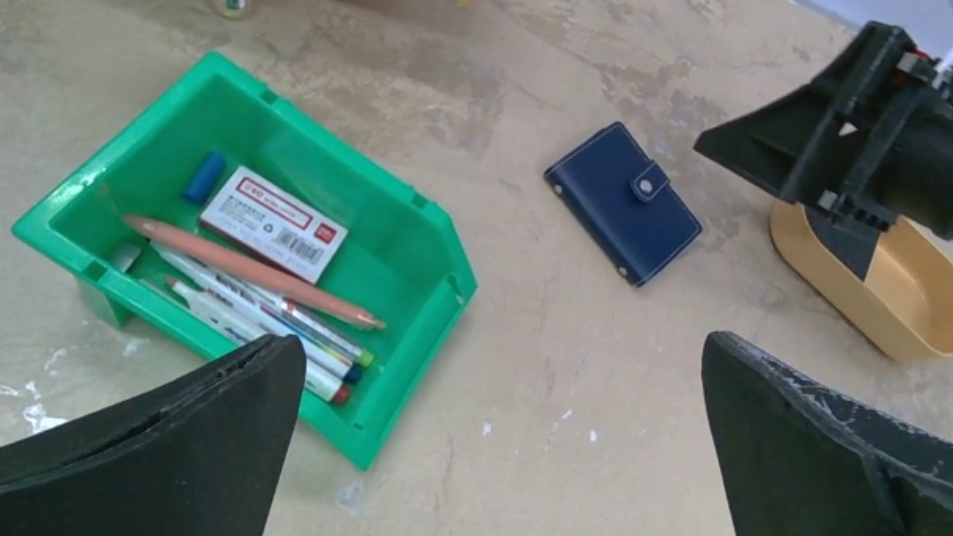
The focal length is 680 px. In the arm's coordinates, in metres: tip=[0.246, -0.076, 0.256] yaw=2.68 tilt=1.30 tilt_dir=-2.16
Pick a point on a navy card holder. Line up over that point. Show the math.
Navy card holder: at (610, 184)
Where the gripper would land: (341, 455)
Gap right in the image ~ 0.168 m
Gap up in the image ~ 0.194 m
Image right, in the arm's axes = (cos(yaw), sin(yaw)) = (cos(2.68), sin(2.68)) = (-0.895, 0.445)
Image up, in the arm's axes = (-sin(yaw), cos(yaw)) = (-0.445, -0.895)
Move = gap right * image right + gap up * image up = 0.168 * (-0.895, 0.445) + 0.194 * (-0.445, -0.895) = (-0.237, -0.099) m
Goal = tip + move = (0.246, -0.076) + (-0.237, -0.099) = (0.009, -0.175) m
Length of the move = sqrt((-0.237)**2 + (-0.099)**2) = 0.257 m
Lined up to begin with (within 0.02 m)? 0.257 >= 0.02, so no
